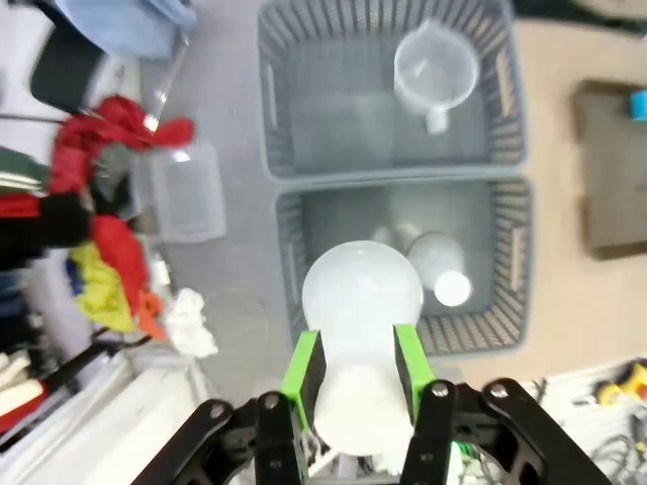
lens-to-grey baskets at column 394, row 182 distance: 39.3 cm
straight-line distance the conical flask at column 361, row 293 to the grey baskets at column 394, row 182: 22.6 cm
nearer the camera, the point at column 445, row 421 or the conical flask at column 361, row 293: The point at column 445, row 421
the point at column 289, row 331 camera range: 44.5 cm
